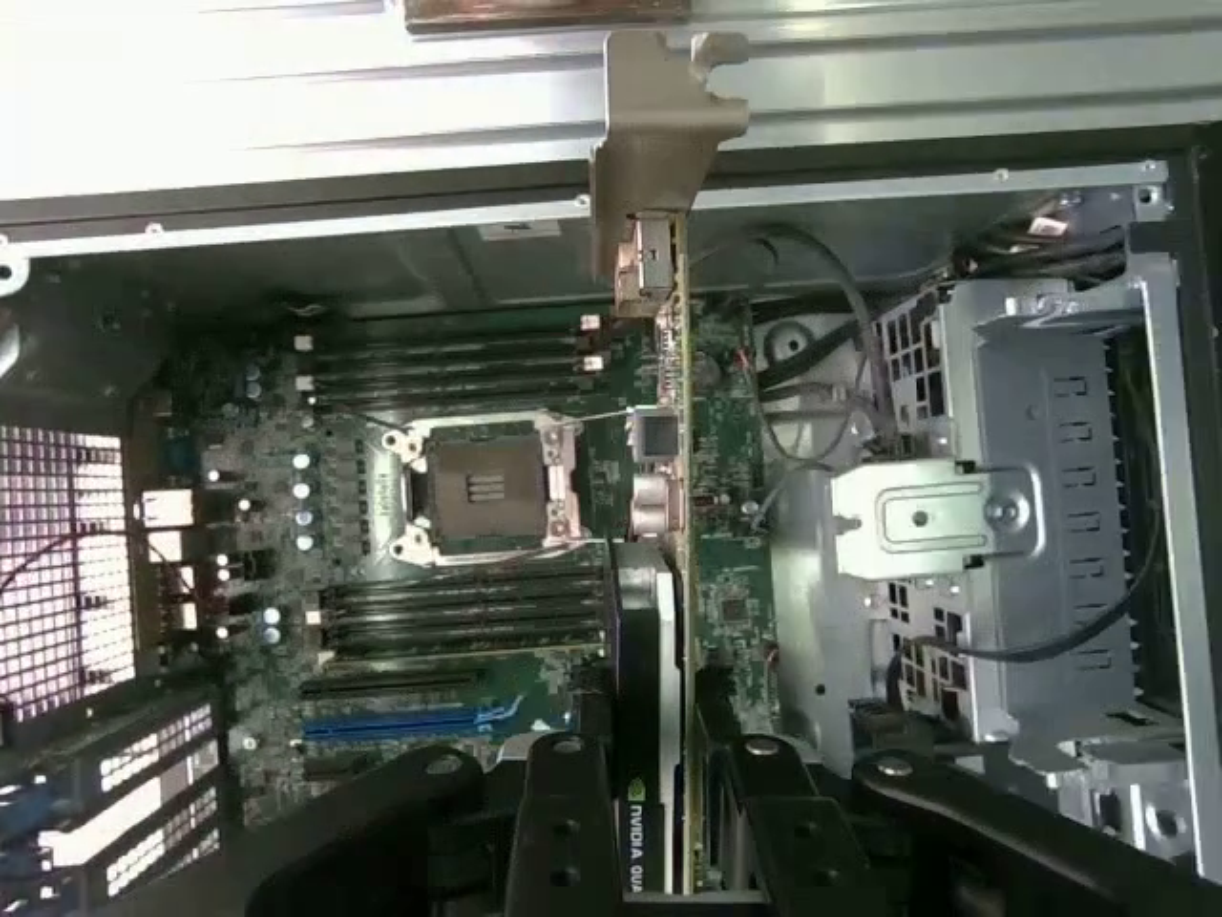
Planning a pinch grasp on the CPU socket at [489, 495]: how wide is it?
3.3 inches.
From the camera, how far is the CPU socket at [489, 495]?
15.1 inches.
